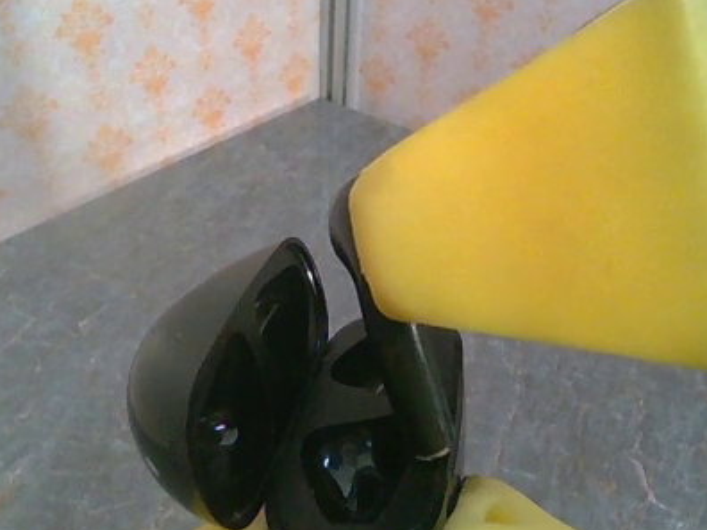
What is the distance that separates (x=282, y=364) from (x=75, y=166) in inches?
25.91

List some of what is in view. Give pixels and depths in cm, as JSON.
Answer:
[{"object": "black charging case", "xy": [359, 507], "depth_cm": 8.1}, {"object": "earbud", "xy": [406, 359], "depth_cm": 8.4}]

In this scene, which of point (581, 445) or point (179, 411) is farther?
point (581, 445)

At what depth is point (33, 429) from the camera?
0.463 m

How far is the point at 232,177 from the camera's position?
2.444ft

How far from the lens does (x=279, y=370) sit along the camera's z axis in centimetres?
9.2

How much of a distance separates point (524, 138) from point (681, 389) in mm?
525

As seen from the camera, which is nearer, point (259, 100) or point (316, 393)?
point (316, 393)

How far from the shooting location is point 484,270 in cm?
6.6

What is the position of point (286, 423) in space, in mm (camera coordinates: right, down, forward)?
(-9, 20, 90)

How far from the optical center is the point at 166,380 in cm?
7.6

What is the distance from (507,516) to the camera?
0.267 feet

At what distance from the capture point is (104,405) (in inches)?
19.02

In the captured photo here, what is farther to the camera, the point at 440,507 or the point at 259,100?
the point at 259,100

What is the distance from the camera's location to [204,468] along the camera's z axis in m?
0.072

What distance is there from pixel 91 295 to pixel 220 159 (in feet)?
0.833

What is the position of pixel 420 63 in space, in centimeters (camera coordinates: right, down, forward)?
(8.2, -24.9, 86.8)

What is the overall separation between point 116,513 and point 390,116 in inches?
25.60
